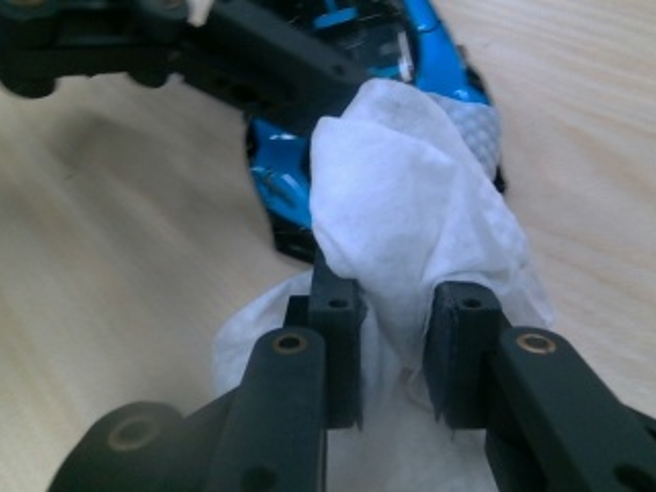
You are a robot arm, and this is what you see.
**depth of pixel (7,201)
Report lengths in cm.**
17.9 centimeters.

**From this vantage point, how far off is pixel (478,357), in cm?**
7.4 centimeters.

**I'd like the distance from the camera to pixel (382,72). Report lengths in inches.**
4.9 inches.

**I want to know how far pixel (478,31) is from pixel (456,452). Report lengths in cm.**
14.1 centimeters.

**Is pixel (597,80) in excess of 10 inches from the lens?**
No.

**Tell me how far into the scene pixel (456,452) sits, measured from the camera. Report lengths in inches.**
3.3 inches.

